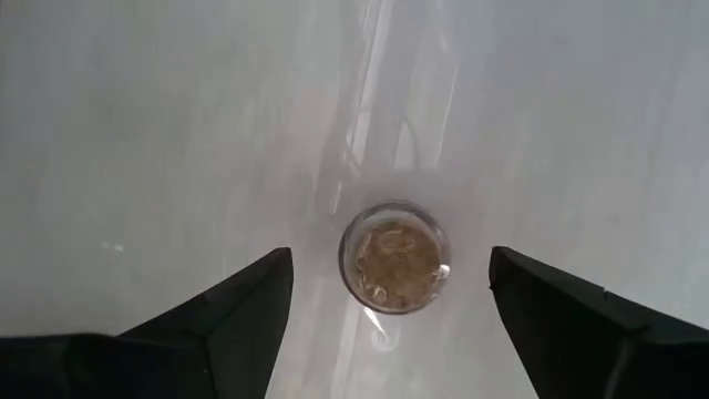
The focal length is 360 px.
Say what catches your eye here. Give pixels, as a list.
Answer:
- grey-brown lid [394,256]

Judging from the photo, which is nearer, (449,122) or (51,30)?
(449,122)

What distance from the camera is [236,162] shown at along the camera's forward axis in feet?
0.616

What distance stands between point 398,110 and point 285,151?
6.1cm

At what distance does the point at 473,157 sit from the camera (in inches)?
6.84

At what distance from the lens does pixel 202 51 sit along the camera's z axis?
0.622 feet

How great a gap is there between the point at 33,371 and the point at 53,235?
0.710ft

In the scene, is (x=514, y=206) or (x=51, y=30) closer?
(x=514, y=206)

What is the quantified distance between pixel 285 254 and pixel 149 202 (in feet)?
0.440

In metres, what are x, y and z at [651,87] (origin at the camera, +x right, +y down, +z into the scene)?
(0.135, -0.053, 0.164)

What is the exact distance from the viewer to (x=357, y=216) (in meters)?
0.180

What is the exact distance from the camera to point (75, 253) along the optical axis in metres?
0.199

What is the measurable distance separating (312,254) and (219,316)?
0.392ft

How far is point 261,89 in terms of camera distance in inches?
7.32

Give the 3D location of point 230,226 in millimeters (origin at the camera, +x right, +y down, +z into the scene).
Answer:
(-67, 14, 188)

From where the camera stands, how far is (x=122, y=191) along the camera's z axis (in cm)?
19.5

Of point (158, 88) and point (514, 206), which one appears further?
point (158, 88)

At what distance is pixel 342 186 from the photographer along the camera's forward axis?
181mm
